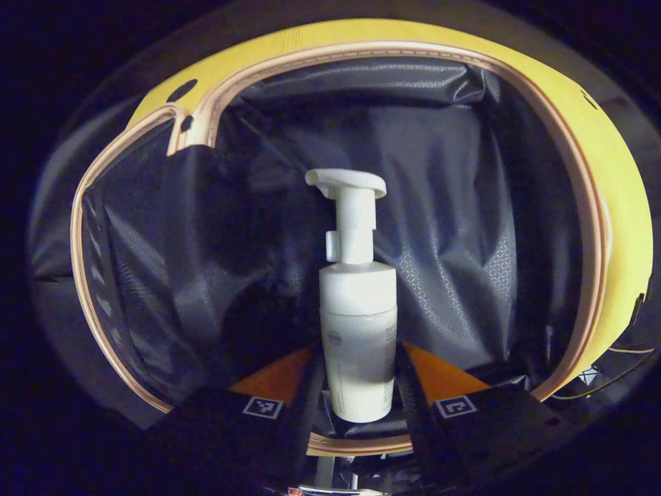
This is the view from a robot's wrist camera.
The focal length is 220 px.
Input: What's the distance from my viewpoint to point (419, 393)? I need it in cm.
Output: about 7.0 cm
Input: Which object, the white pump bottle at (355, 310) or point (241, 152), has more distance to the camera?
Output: point (241, 152)
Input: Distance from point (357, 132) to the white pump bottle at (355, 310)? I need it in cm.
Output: about 12.4 cm
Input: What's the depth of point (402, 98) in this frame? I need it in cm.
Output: about 11.9 cm
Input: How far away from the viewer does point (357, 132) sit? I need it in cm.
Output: about 12.9 cm
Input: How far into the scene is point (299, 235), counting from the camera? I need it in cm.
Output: about 13.4 cm
